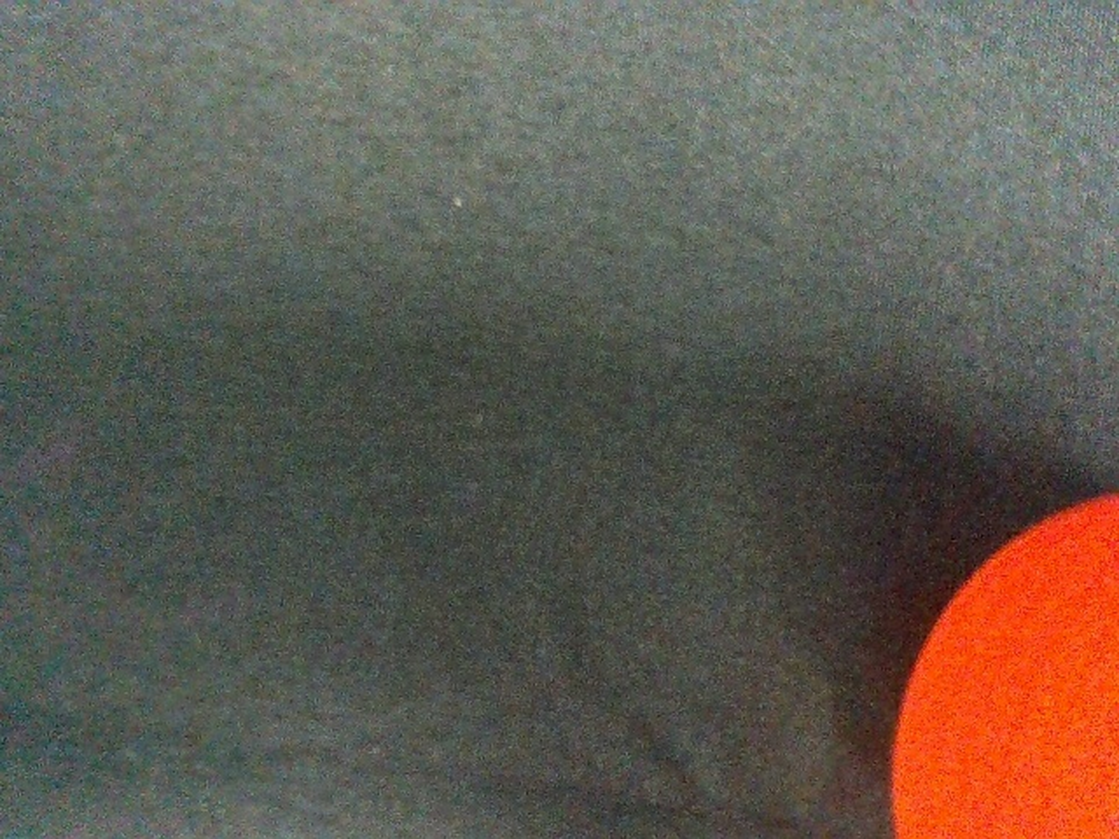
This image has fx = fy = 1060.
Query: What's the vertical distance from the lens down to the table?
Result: About 11.9 centimetres
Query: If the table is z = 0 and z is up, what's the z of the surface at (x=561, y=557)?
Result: About 0.0 centimetres
